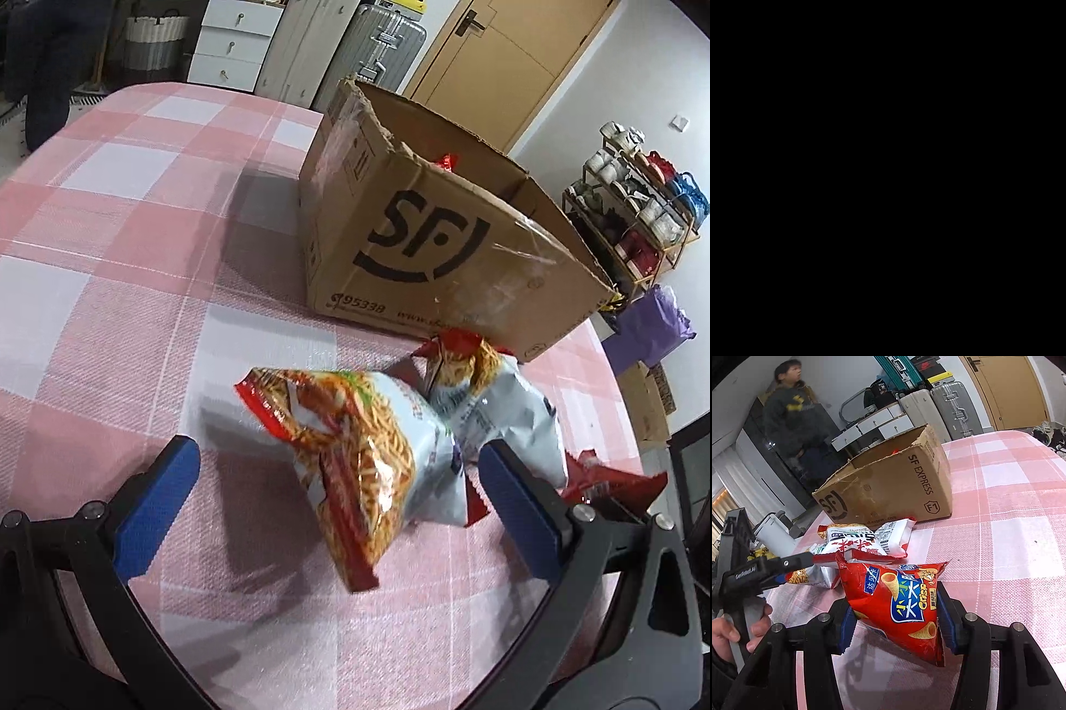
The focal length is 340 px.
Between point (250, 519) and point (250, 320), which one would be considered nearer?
point (250, 519)

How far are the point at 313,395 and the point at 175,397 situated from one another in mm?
73

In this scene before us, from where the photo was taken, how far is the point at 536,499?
0.243 ft

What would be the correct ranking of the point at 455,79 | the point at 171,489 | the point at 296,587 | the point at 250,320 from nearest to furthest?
the point at 171,489
the point at 296,587
the point at 250,320
the point at 455,79

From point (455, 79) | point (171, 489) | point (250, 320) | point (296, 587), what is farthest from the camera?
point (455, 79)

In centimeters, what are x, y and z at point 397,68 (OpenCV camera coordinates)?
(26.7, -164.8, 140.3)

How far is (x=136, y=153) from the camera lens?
214 millimetres

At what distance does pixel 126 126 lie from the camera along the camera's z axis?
0.23 metres

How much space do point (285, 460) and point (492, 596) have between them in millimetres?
155

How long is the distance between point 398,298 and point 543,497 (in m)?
0.14

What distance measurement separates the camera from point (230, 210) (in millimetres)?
222

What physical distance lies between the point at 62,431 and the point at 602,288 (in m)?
0.34

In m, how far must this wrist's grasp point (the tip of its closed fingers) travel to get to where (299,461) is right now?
0.02

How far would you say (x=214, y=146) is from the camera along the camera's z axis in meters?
0.26

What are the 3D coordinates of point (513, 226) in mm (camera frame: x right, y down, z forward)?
(85, -68, 156)

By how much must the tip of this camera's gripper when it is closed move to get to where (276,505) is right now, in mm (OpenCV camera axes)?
(-29, 36, 6)

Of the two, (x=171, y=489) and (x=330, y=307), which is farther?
(x=330, y=307)

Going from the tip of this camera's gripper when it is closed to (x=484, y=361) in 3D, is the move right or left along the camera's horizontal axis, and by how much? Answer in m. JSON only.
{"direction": "right", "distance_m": 0.063}

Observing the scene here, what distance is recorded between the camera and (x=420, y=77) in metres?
2.04

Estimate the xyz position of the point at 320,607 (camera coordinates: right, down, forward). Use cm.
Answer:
(-1.4, 11.2, 11.8)

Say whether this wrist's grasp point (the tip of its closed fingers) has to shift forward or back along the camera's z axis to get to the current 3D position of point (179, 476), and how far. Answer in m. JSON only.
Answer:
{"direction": "back", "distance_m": 0.038}

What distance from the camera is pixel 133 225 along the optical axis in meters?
0.18

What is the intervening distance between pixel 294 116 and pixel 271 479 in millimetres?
456

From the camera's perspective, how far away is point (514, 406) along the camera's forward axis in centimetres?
13.8

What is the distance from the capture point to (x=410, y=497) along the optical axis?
11.4 centimetres

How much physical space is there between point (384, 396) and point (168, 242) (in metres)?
0.17
